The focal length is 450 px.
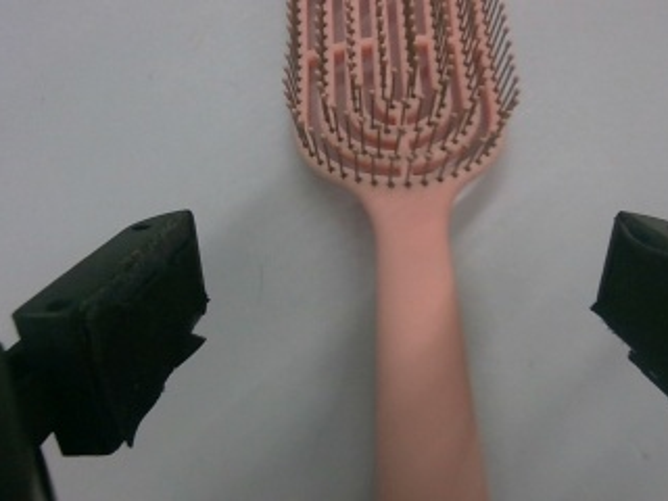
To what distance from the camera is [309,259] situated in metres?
0.15

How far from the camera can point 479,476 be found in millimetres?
104

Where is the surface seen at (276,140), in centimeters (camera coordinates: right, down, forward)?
(-2.0, -3.8, 16.1)

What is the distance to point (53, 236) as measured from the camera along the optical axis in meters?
0.16

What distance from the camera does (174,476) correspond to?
13.2 centimetres

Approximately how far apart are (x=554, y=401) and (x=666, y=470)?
34mm

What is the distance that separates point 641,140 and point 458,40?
0.07 meters

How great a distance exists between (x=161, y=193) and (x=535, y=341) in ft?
0.43

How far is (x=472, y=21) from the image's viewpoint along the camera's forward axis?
14.8 centimetres

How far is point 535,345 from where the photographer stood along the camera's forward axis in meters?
0.13

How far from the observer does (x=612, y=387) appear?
12.6 cm

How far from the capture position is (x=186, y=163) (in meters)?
0.16

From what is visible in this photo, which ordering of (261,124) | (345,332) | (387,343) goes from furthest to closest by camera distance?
(261,124) > (345,332) > (387,343)

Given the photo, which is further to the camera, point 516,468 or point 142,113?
point 142,113

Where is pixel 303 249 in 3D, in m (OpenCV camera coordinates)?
(-0.009, 0.000, 0.148)

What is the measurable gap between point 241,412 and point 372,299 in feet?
0.17

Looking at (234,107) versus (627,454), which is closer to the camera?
(627,454)

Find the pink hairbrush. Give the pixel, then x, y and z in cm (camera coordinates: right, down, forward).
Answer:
(403, 157), at (2.0, -2.7, 13.1)
